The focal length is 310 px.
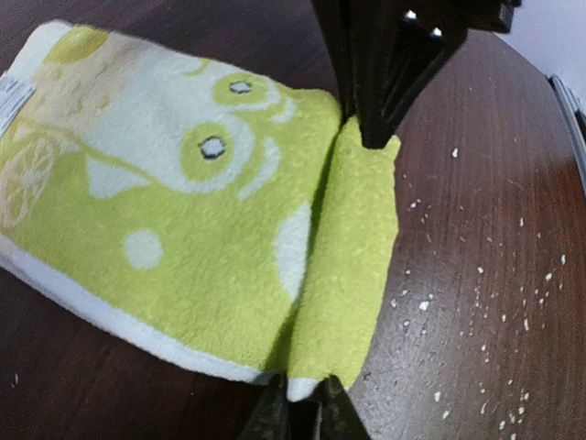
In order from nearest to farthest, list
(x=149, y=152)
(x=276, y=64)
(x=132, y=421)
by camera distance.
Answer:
(x=132, y=421) → (x=149, y=152) → (x=276, y=64)

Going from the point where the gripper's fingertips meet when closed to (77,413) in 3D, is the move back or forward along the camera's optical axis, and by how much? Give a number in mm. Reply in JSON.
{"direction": "back", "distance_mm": 20}

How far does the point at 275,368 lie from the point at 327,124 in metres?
0.095

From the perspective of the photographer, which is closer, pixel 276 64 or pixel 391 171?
pixel 391 171

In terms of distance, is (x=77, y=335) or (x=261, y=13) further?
(x=261, y=13)

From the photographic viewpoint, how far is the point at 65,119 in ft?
0.338

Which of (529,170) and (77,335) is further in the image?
(529,170)

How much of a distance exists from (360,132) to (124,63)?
12.0 centimetres

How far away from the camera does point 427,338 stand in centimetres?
11.8

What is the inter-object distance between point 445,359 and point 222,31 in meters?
0.225

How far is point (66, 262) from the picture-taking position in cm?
8.1

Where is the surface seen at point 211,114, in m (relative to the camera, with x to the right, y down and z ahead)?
(-0.035, -0.046, 0.113)

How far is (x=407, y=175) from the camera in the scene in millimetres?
153

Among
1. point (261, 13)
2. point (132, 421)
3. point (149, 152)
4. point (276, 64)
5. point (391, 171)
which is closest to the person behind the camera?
point (132, 421)

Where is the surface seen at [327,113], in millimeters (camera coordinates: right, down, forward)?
(11, -50, 127)

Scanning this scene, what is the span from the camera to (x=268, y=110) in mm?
119

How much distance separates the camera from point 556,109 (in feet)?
0.969

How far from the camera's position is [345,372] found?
0.286ft

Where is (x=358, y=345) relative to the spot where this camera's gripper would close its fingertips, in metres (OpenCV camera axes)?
(0.017, -0.016, -0.001)

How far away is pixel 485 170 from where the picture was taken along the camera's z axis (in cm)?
17.7

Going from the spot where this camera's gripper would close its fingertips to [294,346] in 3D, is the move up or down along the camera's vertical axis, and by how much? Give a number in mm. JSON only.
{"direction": "up", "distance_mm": 19}

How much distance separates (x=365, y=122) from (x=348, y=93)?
15 millimetres

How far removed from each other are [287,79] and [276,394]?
0.511 ft

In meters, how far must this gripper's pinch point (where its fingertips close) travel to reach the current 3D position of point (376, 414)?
0.033

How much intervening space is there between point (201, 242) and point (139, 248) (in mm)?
21

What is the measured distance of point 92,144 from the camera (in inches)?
4.00

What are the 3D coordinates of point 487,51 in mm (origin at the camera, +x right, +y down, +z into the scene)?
(230, -219, 290)
